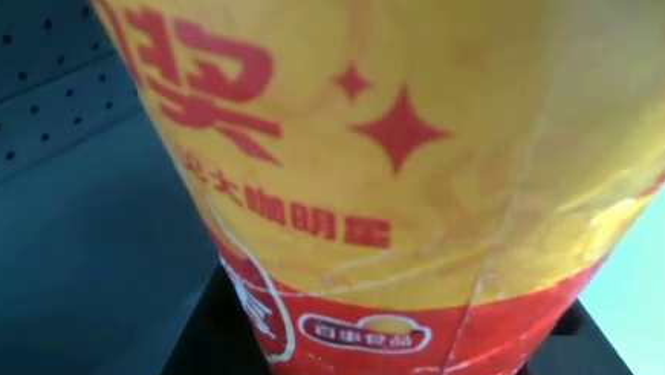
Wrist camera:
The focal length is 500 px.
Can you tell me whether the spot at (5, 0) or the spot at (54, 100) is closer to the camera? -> spot at (5, 0)
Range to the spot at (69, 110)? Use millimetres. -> 292
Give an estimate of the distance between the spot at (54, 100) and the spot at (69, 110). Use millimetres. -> 13
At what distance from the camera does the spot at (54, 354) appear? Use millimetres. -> 234
